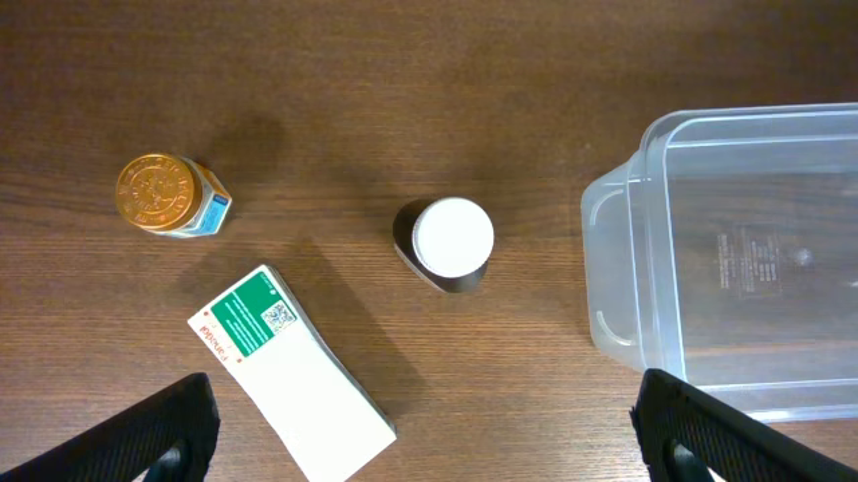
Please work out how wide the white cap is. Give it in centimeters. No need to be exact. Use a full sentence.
The white cap is roughly 3 cm across.

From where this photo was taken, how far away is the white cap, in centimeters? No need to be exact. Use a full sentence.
The distance from the camera to the white cap is 16 cm.

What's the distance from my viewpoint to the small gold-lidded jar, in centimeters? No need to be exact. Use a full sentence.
The distance from the camera to the small gold-lidded jar is 21 cm.

